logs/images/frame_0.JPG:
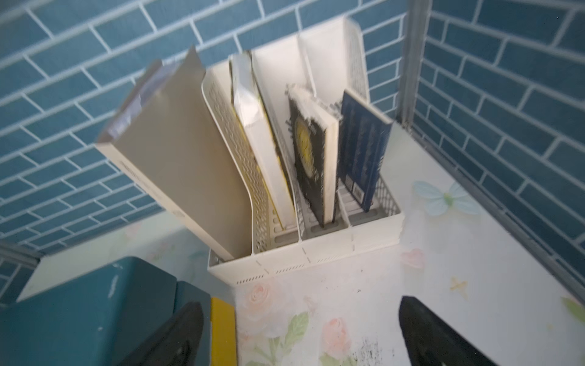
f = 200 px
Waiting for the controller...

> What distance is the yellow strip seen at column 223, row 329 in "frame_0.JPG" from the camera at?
Roughly 32.7 cm.
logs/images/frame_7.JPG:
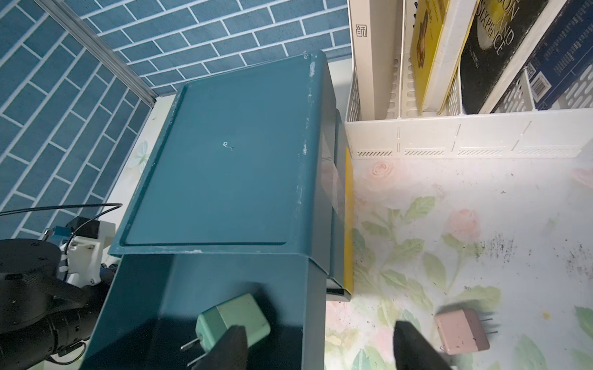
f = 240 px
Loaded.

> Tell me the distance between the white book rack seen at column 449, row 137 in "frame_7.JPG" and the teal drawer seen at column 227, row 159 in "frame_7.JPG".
Roughly 32.3 cm.
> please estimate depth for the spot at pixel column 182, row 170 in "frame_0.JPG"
Roughly 25.9 cm.
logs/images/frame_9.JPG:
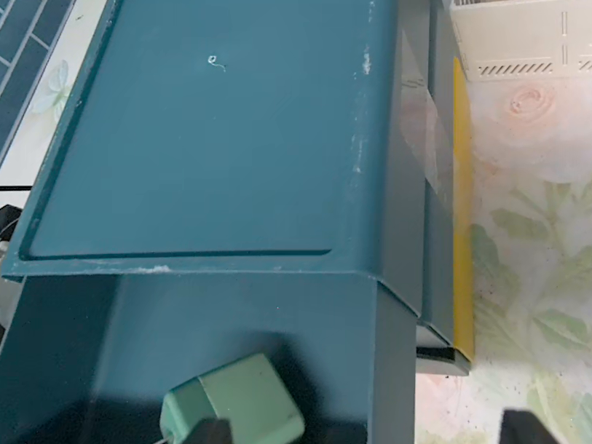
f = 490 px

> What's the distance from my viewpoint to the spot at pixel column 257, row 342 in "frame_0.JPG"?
Roughly 34.3 cm.
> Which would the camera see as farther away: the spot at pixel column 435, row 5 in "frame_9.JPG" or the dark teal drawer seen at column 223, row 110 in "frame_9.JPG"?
The spot at pixel column 435, row 5 in "frame_9.JPG".
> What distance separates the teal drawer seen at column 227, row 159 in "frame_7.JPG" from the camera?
Roughly 22.9 cm.
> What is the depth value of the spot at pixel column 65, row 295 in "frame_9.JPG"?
Roughly 27.8 cm.
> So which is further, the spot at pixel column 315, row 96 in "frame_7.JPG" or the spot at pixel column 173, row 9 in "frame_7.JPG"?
The spot at pixel column 173, row 9 in "frame_7.JPG".
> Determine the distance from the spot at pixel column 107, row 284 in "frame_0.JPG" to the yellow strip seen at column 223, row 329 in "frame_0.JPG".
Roughly 18.6 cm.
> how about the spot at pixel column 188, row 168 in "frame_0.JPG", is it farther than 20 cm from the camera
Yes.
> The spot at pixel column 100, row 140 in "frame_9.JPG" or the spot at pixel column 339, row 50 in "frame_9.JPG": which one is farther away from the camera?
The spot at pixel column 100, row 140 in "frame_9.JPG".
